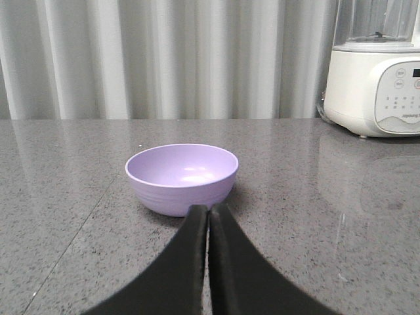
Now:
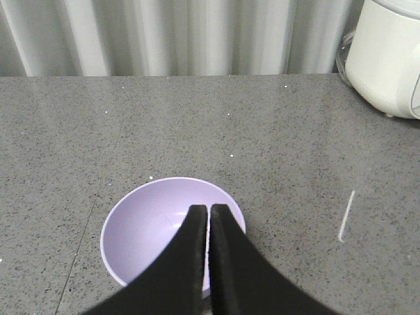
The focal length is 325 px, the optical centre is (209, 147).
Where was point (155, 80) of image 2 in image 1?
[167, 122]
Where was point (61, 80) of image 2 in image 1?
[90, 119]
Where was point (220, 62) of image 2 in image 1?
[222, 107]
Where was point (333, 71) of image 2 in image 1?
[316, 116]
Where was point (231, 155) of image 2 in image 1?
hidden
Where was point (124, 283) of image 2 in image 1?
[142, 182]
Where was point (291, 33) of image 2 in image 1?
[278, 85]
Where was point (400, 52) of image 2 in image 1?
[360, 79]
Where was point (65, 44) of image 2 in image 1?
[96, 94]
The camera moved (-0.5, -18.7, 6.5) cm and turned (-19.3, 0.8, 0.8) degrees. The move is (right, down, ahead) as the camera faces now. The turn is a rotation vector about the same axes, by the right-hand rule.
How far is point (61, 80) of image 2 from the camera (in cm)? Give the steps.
In image 1: (90, 119)
Lens distortion: small
Without the rotation = (90, 119) rotated by (19.3, -0.8, -0.8) degrees = (72, 2)
Shift in y = 2 - 80 = -78 px
Pixels from centre = 2 - 147 = -145 px
Depth = (focal length * move down - pixels from centre * move ahead) / shift = (325 * (-18.7) - (-145) * 6.5) / (-78) = (-6077.5 - (-942.5)) / (-78) = -5135 / (-78) = 65.8 cm
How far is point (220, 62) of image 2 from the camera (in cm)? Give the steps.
In image 1: (222, 107)
Lens distortion: small
Without the rotation = (222, 107) rotated by (19.3, -0.8, -0.8) degrees = (217, -14)
Shift in y = -14 - 62 = -76 px
Pixels from centre = -14 - 147 = -161 px
Depth = (focal length * move down - pixels from centre * move ahead) / shift = (325 * (-18.7) - (-161) * 6.5) / (-76) = (-6077.5 - (-1046.5)) / (-76) = -5031 / (-76) = 66.2 cm
